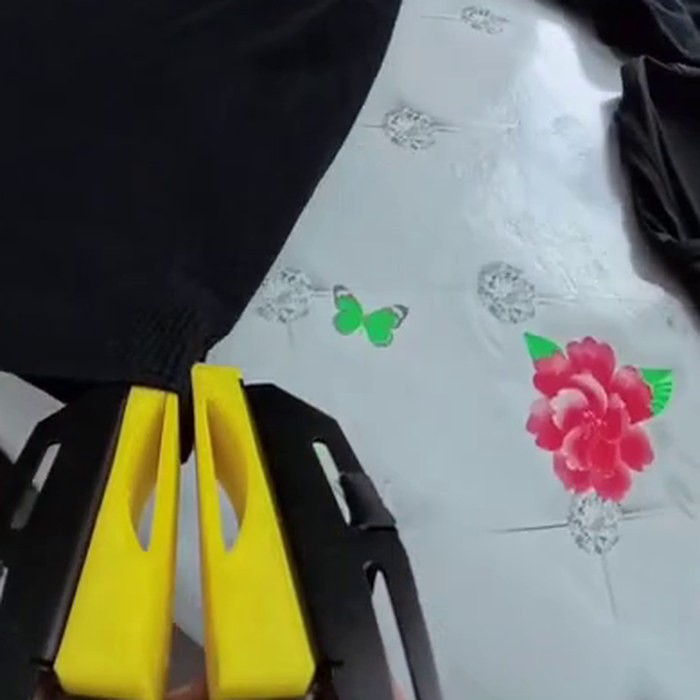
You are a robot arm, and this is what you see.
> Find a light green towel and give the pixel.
I can't tell, because I don't see any light green towel.
